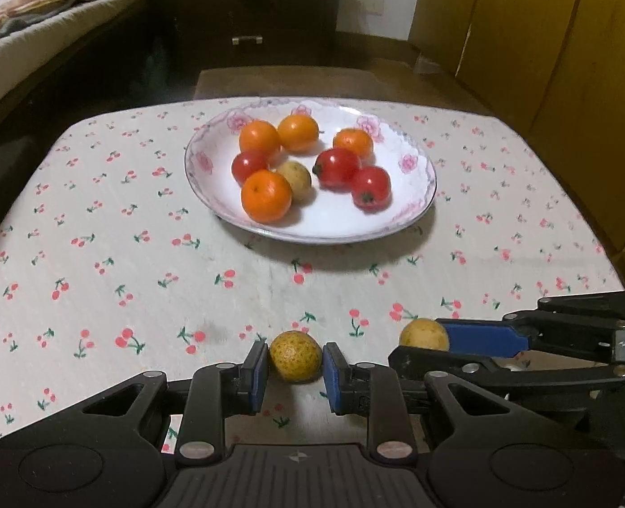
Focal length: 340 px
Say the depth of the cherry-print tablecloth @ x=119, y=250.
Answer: 19.8cm
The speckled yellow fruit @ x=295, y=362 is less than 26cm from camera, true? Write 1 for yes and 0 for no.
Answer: 1
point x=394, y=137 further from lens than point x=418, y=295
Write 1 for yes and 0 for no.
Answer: 1
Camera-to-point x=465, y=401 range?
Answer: 8.0cm
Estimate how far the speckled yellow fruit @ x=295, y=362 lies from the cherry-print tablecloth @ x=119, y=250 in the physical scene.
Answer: 14.3cm
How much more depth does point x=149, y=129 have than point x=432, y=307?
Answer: 10.1cm
